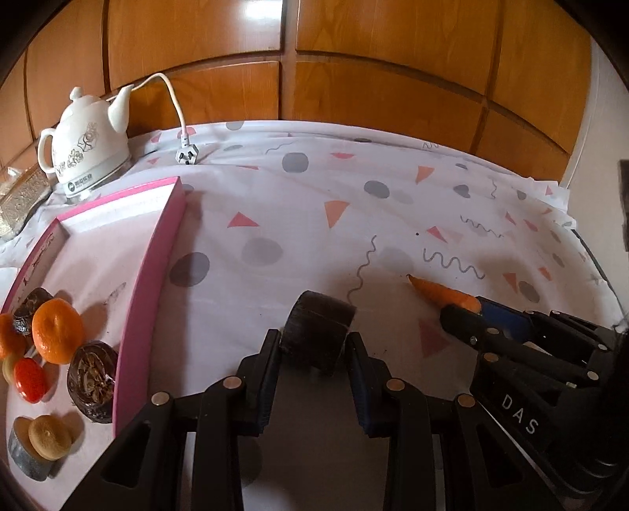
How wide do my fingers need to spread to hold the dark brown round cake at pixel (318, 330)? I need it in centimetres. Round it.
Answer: 3 cm.
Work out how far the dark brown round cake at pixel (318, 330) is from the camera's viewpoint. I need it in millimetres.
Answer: 102 mm.
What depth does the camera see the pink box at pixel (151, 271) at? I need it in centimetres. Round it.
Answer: 12 cm.
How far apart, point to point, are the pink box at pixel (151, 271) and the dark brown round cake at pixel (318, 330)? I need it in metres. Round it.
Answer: 0.10 m.
